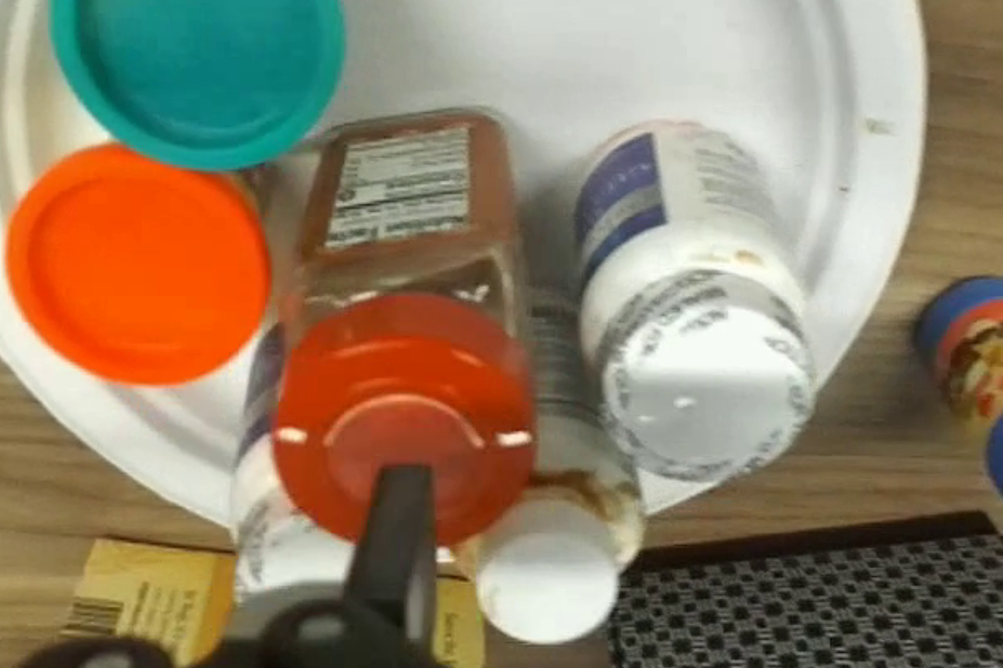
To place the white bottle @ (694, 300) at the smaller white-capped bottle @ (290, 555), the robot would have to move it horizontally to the left in the image.
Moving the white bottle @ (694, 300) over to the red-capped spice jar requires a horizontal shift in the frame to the left.
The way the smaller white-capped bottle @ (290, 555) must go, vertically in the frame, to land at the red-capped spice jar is up.
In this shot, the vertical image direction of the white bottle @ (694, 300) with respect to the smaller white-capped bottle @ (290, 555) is up.
